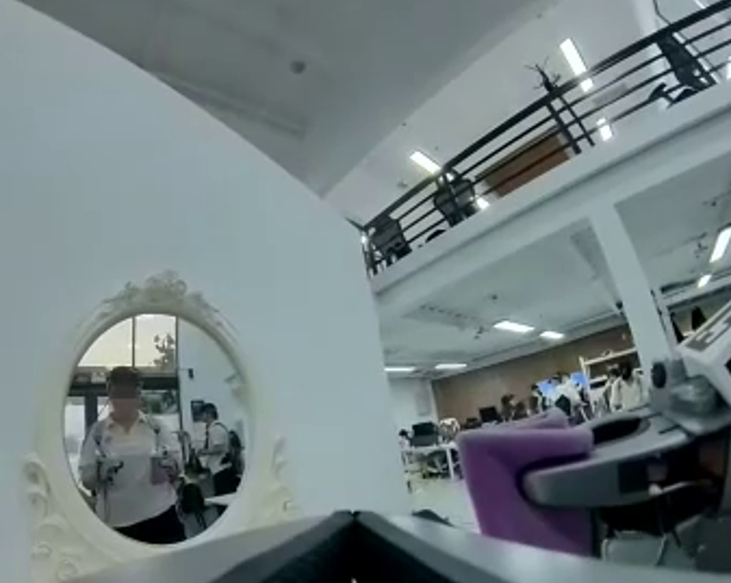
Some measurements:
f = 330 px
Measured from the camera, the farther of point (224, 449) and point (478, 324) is point (478, 324).
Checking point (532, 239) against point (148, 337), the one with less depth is point (148, 337).
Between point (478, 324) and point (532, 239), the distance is 2.3 m.
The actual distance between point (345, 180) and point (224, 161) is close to 3.9 m.
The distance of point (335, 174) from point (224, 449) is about 4.4 m.
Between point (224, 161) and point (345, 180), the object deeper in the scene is point (345, 180).
